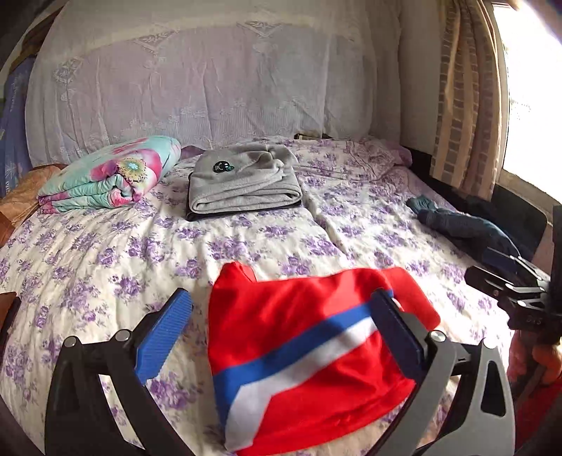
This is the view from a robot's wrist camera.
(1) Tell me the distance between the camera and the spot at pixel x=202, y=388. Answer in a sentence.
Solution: In this image, the depth of the spot at pixel x=202, y=388 is roughly 0.151m.
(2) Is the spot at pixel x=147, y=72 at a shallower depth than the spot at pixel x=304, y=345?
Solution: no
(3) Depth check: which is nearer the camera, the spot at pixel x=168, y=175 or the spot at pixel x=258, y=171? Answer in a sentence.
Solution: When the spot at pixel x=168, y=175 and the spot at pixel x=258, y=171 are compared by distance to the camera, the closer is the spot at pixel x=258, y=171.
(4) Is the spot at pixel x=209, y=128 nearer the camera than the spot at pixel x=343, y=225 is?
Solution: no
